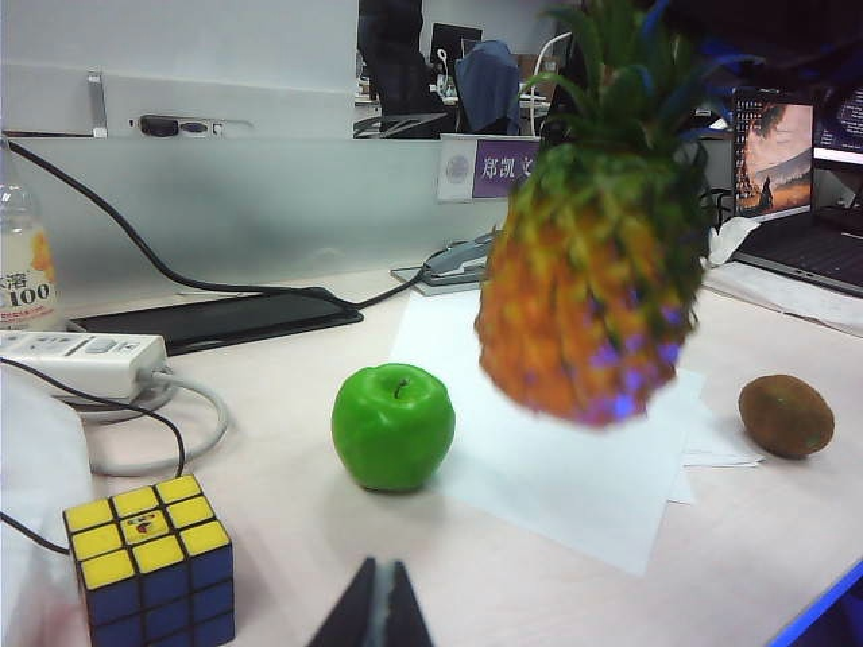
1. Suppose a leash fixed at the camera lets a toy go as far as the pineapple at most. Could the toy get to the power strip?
no
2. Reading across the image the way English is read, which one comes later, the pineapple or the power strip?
the pineapple
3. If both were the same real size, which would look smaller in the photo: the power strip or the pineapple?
the power strip
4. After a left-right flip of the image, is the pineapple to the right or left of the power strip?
left
